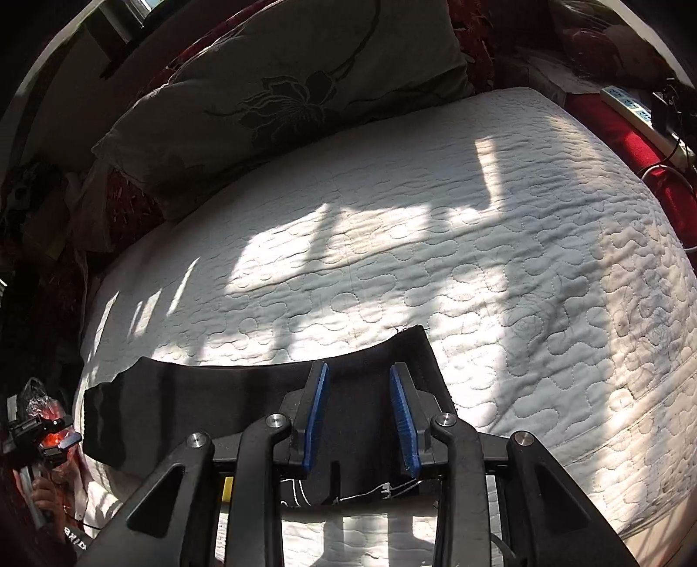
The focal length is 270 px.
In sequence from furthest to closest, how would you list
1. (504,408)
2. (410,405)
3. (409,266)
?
1. (409,266)
2. (504,408)
3. (410,405)

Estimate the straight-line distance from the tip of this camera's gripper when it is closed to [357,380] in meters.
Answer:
0.044

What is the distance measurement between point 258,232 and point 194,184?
0.262m

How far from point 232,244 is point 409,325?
231 millimetres

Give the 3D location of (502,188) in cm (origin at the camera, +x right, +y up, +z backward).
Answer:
(13.5, 10.2, -20.4)

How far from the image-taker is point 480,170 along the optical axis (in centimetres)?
22.2

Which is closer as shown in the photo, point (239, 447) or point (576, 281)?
point (239, 447)

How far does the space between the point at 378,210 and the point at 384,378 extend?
0.152 meters

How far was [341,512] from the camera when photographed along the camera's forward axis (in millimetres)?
139

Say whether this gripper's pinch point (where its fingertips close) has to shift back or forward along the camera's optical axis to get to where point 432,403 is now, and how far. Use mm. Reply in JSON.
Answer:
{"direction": "back", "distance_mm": 40}

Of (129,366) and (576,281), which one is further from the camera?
(129,366)

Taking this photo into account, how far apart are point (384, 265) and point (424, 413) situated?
143 millimetres

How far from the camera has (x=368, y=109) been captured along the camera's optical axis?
331mm

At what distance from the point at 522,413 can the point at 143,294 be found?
1.691 feet

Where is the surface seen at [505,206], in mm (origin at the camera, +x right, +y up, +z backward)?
(129, 80, -195)

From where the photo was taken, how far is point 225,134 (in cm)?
32.4

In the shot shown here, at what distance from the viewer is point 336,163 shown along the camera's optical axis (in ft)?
0.999

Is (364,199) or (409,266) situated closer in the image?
(409,266)

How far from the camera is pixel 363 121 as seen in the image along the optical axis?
0.351 meters

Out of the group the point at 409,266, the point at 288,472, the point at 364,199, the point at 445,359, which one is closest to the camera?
the point at 288,472

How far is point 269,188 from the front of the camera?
333 millimetres

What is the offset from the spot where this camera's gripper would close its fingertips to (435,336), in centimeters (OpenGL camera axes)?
(5.3, 1.1, -4.4)

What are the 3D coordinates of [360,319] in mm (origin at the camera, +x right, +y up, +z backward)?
(4, -15, -198)

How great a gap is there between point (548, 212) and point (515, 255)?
0.060m

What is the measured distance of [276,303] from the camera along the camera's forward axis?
0.759 feet

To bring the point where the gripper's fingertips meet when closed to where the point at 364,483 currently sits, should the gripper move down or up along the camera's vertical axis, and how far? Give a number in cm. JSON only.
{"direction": "down", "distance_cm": 7.4}

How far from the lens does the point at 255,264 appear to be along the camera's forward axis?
261 mm
